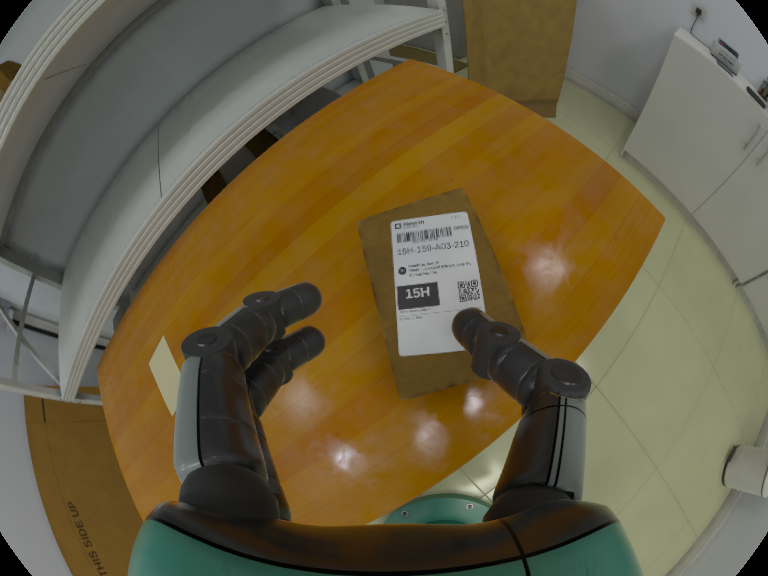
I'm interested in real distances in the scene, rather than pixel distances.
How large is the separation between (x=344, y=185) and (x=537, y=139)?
0.316m

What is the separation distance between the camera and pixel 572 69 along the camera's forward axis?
3.923 ft

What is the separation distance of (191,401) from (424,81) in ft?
1.988

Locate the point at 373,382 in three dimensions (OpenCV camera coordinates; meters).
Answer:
(-0.012, 0.106, 0.295)

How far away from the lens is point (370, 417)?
11.14 inches

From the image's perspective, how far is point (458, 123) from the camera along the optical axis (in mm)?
383

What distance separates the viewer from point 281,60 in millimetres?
443

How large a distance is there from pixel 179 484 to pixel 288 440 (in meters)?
0.295

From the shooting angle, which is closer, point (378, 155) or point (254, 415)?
point (254, 415)

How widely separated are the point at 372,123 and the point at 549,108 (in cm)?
157.0

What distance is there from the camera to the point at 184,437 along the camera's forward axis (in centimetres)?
3.7

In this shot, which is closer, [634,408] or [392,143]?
[392,143]

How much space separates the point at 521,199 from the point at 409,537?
37.5 cm

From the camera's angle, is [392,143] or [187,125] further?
[187,125]

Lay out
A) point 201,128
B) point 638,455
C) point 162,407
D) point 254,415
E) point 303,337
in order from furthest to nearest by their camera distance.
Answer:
point 638,455 > point 201,128 > point 162,407 > point 303,337 > point 254,415

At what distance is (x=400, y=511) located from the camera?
2.613ft

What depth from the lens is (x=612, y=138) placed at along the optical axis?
3.559 ft

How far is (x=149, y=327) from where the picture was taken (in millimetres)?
422

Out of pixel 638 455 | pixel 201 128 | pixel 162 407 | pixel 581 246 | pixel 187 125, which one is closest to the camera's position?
pixel 581 246

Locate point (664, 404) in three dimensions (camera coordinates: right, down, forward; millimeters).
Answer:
(1228, 510, 665)

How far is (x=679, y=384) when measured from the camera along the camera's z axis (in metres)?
0.660

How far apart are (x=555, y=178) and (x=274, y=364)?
405 mm

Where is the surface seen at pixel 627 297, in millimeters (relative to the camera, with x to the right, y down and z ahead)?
(1058, 41, 860)
